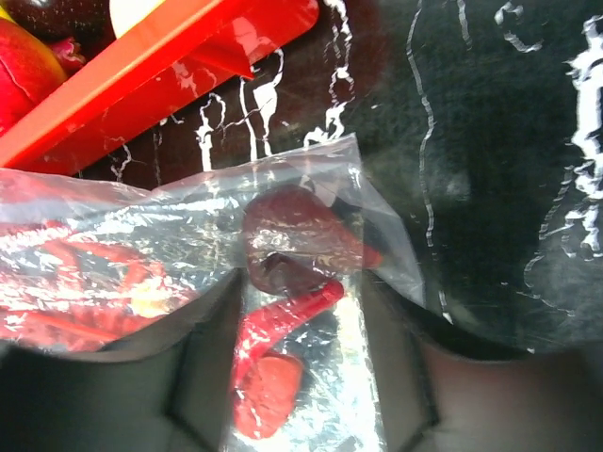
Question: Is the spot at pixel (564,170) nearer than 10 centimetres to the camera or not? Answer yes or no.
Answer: No.

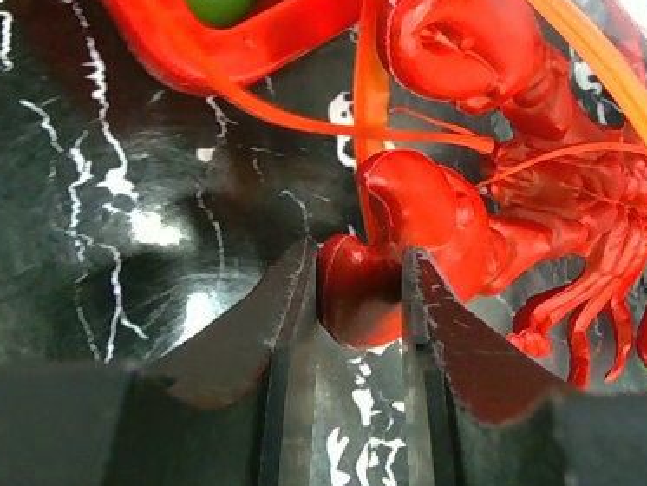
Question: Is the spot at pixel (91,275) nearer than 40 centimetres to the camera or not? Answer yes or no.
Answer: Yes.

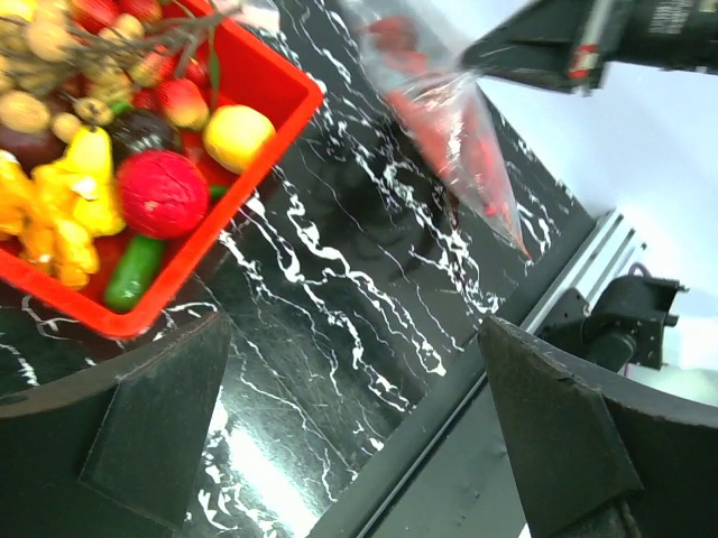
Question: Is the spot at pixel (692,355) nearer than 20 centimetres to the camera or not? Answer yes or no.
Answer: No.

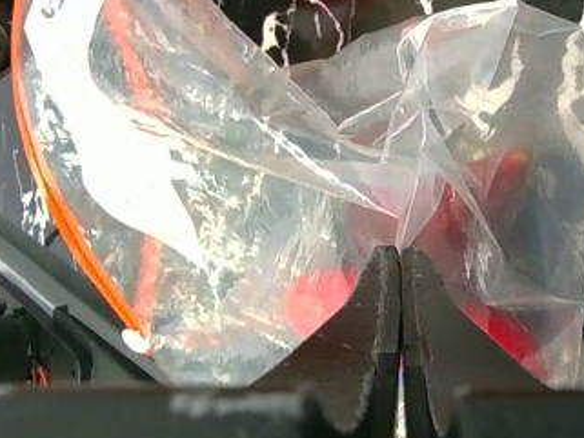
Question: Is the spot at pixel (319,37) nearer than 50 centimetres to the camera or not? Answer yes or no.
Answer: Yes.

